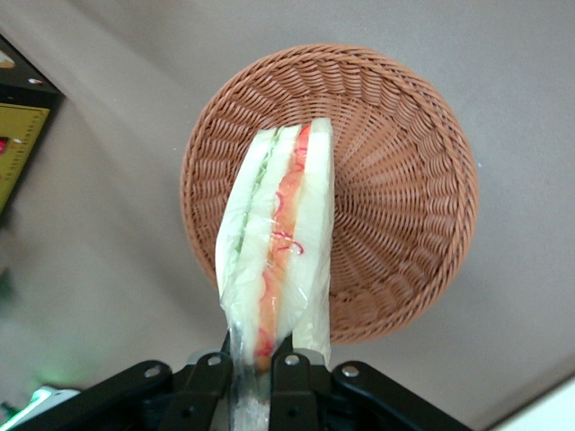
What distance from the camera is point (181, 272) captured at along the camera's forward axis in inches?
18.38

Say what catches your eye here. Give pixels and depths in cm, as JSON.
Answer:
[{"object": "sandwich", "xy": [278, 243], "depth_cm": 15.2}, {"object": "basket", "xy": [405, 197], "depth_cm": 35.2}]

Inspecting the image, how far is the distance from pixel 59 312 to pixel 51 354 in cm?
8.3

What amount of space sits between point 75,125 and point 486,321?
22.14 inches

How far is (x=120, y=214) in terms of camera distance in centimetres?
47.7

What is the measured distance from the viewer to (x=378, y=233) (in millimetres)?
368

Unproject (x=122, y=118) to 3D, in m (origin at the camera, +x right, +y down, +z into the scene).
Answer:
(-0.215, -0.130, 0.446)

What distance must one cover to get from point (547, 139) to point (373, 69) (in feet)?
0.584

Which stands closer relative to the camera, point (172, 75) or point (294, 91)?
point (294, 91)

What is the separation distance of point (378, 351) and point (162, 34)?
453mm

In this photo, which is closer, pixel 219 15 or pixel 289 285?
pixel 289 285

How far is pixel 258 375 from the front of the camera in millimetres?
128

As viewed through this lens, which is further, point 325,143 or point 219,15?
point 219,15

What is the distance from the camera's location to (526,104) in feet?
1.052

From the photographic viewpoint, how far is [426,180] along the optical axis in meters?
0.344

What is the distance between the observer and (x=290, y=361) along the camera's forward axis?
11.4cm

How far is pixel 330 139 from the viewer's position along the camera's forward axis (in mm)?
199

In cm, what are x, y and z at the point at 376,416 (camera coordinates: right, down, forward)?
(2.3, 5.2, 9.3)
